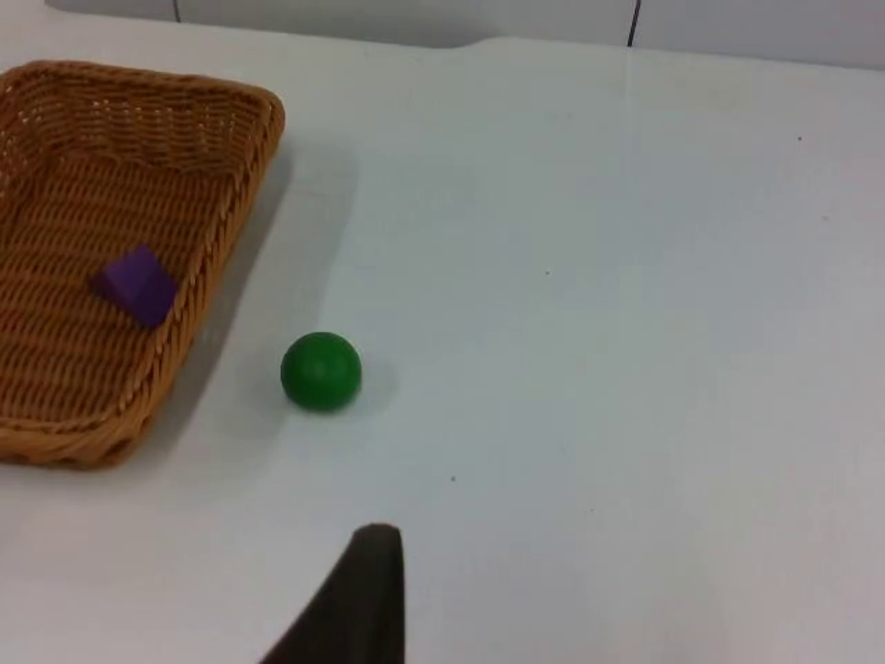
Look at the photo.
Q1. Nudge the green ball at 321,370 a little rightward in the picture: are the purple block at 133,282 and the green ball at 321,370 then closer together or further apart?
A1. further apart

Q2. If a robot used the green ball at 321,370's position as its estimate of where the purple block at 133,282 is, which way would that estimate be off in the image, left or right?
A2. right

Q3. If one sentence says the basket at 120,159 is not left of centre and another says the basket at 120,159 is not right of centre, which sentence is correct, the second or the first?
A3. the second

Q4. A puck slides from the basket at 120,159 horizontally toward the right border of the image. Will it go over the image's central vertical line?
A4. yes

